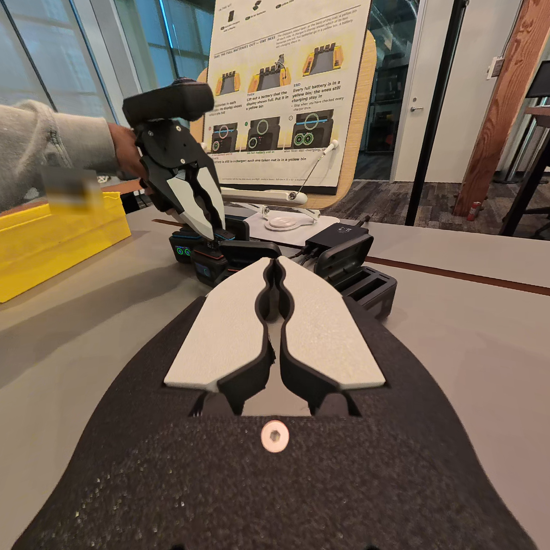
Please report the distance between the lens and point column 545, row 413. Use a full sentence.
Measured from the camera, point column 545, row 413 is 17.2 cm away.

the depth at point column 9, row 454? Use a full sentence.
Looking through the camera, point column 9, row 454 is about 18.2 cm away.

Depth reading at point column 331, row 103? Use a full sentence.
The camera sees point column 331, row 103 at a depth of 32.3 cm.

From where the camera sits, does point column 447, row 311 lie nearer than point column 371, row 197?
Yes.

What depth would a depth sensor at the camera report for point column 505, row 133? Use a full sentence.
The estimated depth of point column 505, row 133 from the camera is 177.0 cm.

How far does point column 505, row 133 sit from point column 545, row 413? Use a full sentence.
The vector from point column 545, row 413 to point column 505, row 133 has a length of 253.0 cm.

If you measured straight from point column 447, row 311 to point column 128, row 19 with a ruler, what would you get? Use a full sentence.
The distance of point column 447, row 311 from point column 128, row 19 is about 502.9 cm.

